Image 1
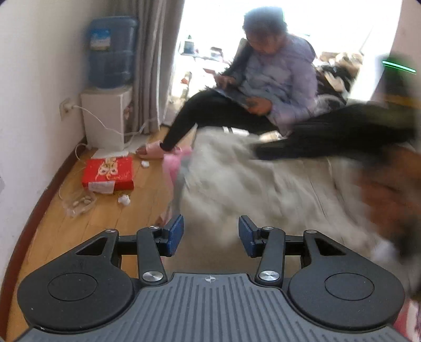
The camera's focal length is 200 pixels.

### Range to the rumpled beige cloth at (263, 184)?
22.2 centimetres

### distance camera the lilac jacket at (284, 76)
76.9 centimetres

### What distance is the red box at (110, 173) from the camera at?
82.3 centimetres

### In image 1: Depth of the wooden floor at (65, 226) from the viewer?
61.7 centimetres

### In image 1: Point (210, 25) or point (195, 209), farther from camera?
point (210, 25)

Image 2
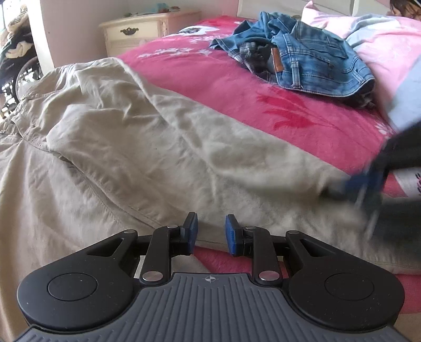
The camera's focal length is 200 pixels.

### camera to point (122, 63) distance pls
28.4 centimetres

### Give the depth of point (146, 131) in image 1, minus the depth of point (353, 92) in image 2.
88.7 centimetres

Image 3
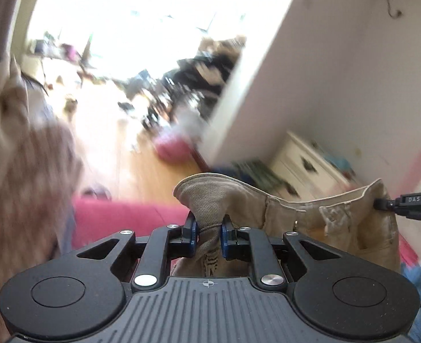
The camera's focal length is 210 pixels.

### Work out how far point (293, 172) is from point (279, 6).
107.0 centimetres

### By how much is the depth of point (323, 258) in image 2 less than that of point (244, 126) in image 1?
74.6 centimetres

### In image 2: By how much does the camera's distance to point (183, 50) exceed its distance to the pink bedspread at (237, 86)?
11.7 centimetres

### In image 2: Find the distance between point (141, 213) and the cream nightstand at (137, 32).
113.6 centimetres

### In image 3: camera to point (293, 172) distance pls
124.1 centimetres

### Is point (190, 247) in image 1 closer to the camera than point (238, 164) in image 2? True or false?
true

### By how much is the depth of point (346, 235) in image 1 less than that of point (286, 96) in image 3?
112.5 centimetres

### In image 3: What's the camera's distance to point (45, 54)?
93.3 centimetres

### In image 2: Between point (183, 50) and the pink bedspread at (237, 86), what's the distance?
23.4 centimetres

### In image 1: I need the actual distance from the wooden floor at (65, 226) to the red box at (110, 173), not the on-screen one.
32.5 centimetres

